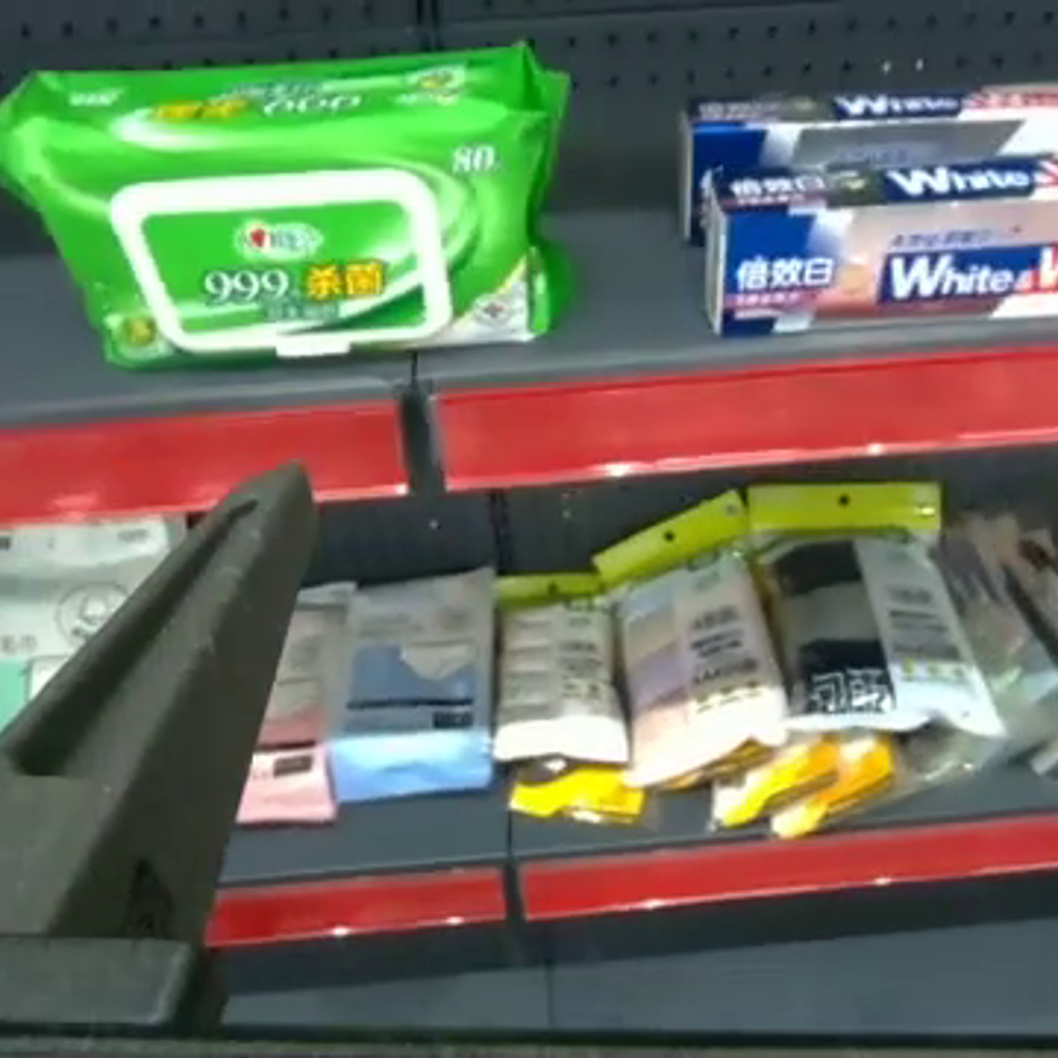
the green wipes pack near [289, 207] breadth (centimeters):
10.8
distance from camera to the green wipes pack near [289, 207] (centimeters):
34.8
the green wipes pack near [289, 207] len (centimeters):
18.4
